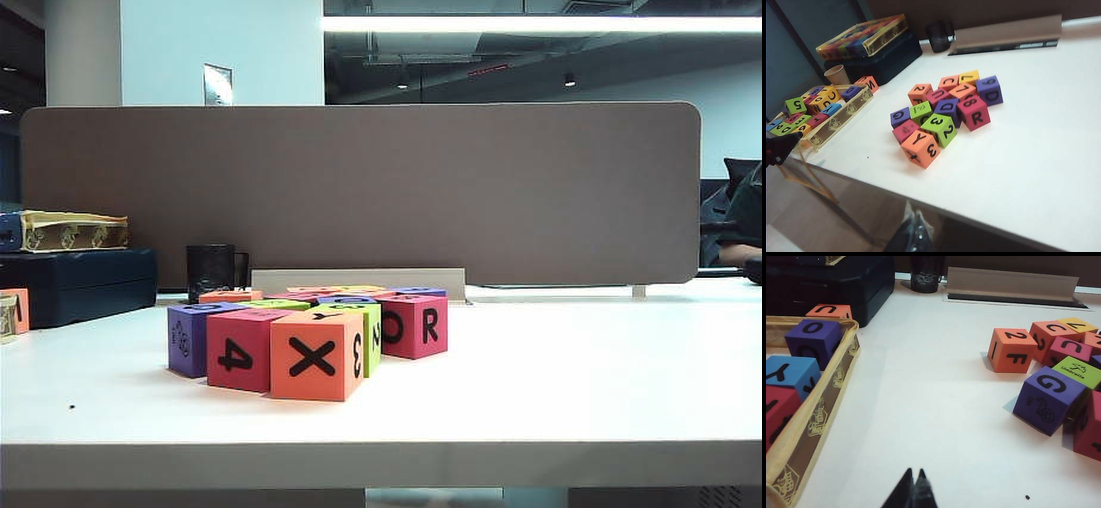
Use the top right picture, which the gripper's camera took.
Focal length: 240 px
(1) Which is the closer of the two, point (952, 243) or point (827, 32)?
Solution: Point (952, 243).
(2) Camera-to-tray at pixel (839, 118) range?
Solution: 28.3 inches.
(3) Estimate how far from the lens point (828, 154) is.
Solution: 25.1 inches.
(4) Can you tell how far point (790, 74) is from the camera?
Solution: 115.4 inches.
(5) So how far away from us is point (946, 116) in this picture?
Solution: 19.9 inches.
(6) Find the distance between point (1000, 82) and the camera.
Solution: 24.9 inches.
(7) Give me the range from the camera to point (809, 195).
Solution: 65.3 inches.
